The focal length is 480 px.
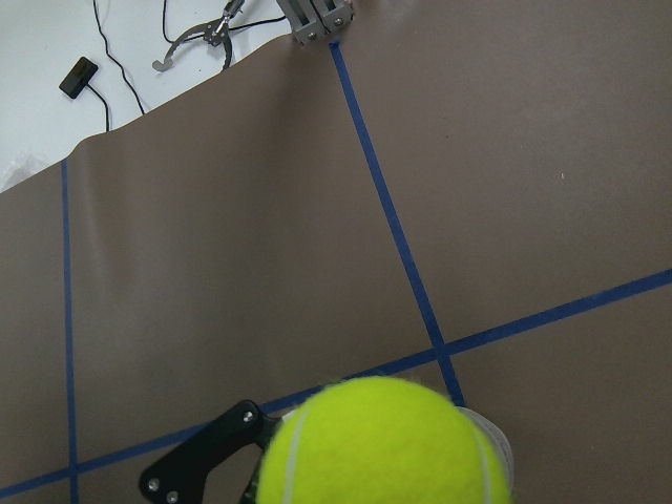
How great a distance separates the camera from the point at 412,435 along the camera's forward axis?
0.409 feet

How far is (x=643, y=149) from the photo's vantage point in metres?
0.391

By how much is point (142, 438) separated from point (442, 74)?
471 mm

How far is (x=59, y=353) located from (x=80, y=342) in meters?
0.032

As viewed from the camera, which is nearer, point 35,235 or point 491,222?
point 491,222

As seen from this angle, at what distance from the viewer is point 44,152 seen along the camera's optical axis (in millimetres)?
832

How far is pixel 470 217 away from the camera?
0.426 metres

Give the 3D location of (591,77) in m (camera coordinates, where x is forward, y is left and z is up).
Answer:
(0.424, -0.224, 0.152)

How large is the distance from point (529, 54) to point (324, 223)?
249mm

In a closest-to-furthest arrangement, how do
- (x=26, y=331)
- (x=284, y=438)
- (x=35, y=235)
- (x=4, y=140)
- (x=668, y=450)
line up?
1. (x=284, y=438)
2. (x=668, y=450)
3. (x=26, y=331)
4. (x=35, y=235)
5. (x=4, y=140)

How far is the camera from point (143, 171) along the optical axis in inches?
23.35

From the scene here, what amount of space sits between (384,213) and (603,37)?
0.816 ft

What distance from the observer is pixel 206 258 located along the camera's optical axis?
0.519 meters

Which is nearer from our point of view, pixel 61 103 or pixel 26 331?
pixel 26 331

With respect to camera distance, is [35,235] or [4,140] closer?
[35,235]

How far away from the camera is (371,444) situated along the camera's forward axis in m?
0.123

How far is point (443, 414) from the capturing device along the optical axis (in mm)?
132

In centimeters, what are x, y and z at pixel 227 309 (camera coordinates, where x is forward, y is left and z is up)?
(49.1, 11.0, -6.0)

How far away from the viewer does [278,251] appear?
0.488 m

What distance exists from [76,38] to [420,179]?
787 mm

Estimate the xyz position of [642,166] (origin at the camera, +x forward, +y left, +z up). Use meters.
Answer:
(0.387, -0.245, 0.067)

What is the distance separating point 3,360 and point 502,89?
642 mm

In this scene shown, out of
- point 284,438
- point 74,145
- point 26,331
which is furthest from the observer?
point 74,145
